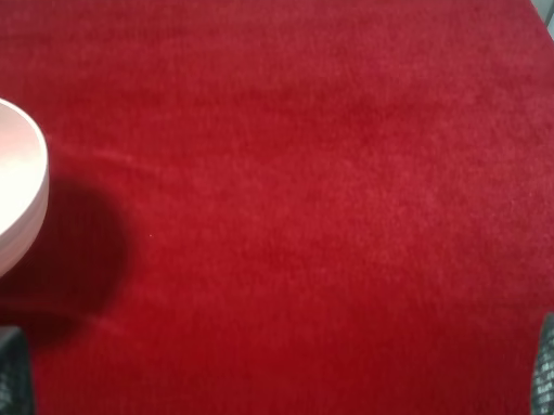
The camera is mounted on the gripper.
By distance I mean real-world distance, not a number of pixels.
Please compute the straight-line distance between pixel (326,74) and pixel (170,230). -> 8.1 inches.
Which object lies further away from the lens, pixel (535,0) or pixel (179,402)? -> Pixel (535,0).
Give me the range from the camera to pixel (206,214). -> 18.2 inches.
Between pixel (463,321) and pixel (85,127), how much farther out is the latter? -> 4.0 inches.
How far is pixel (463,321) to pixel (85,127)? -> 12.4 inches.
